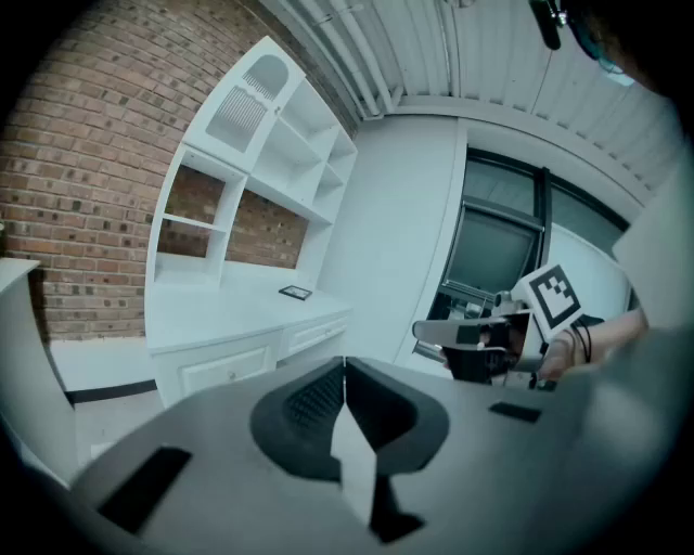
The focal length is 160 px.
How far is the spot at pixel <363, 387> away from the spot at pixel <363, 235>? Answer in m.
1.33

How far is the spot at pixel <401, 156> away from the spot at pixel <356, 213>? Answer in m.
0.68

How far is the spot at pixel <298, 151> away from the spot at pixel <317, 352>? Answer in m.
1.43

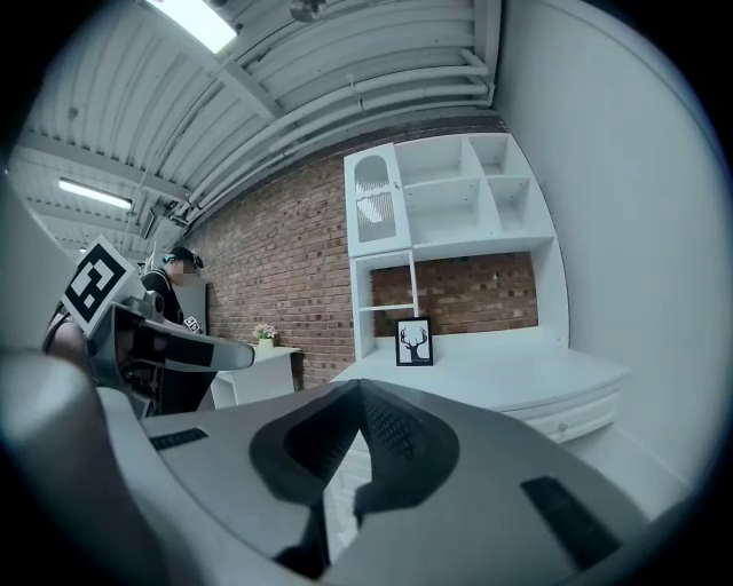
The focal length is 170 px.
How far is the spot at pixel <268, 297> away from the spot at pixel <383, 323>? Answer in m.
1.03

How far is the spot at pixel <371, 301> away from the spot at pixel <409, 272>? Answer in m.
0.29

How far is the spot at pixel <270, 316> away from the spot at pixel <267, 220>? Answer in m.
0.92

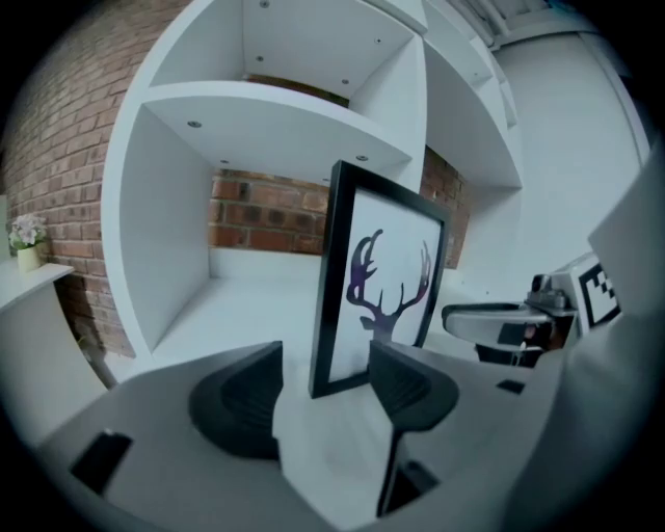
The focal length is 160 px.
How far is the spot at pixel <458, 177> away from the spot at pixel <286, 175>? Answer in m.
0.85

How far is the spot at pixel <348, 345> away from the spot at pixel <345, 272>? Answer in m.
0.07

How far is the spot at pixel <375, 283> away from the spot at pixel <464, 271>? Answer in m.
0.77

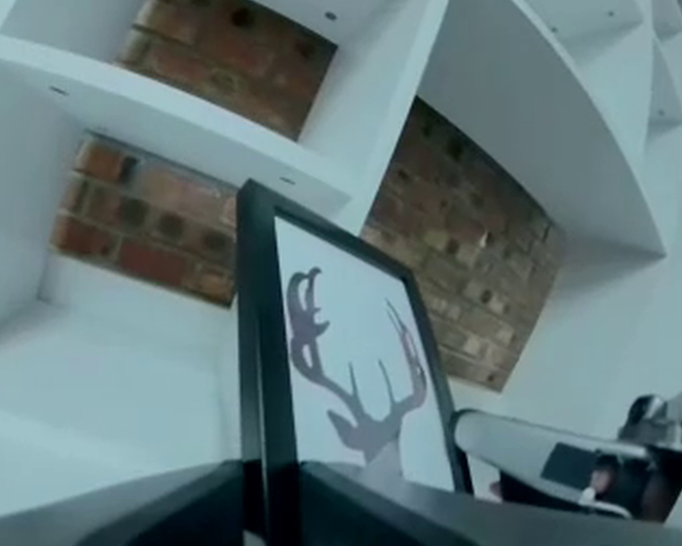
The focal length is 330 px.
How far is the spot at pixel <126, 373> away from the spot at pixel <410, 11>? Answer in m.
0.43

How far is the spot at pixel <16, 44> away from the spot at pixel <304, 46>? Answer in m.
0.45

How far is the spot at pixel <113, 115> away from the spot at pixel <226, 226>? Answer in m.
0.28

